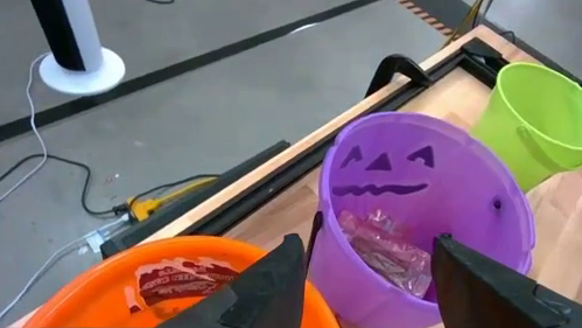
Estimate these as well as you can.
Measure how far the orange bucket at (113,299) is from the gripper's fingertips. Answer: 0.181 meters
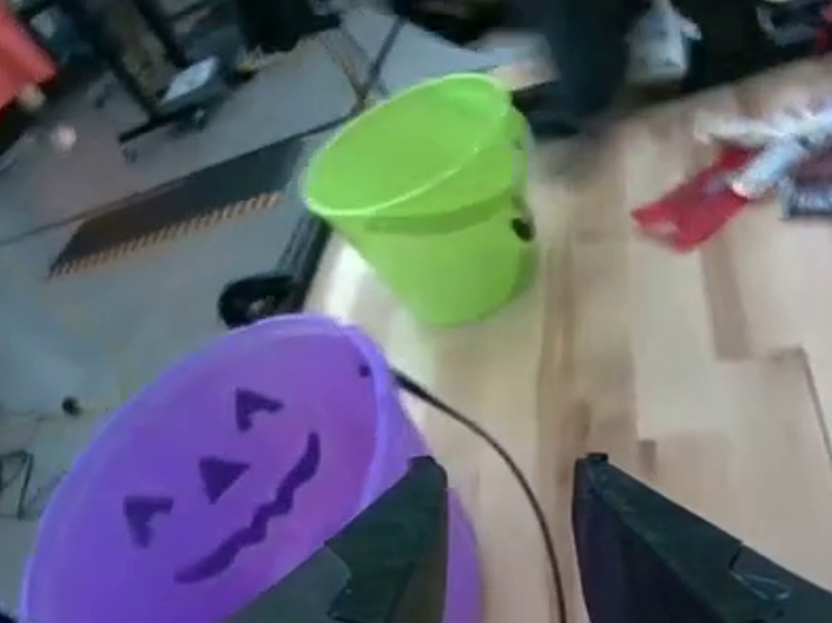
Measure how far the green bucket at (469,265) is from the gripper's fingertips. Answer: 0.339 meters
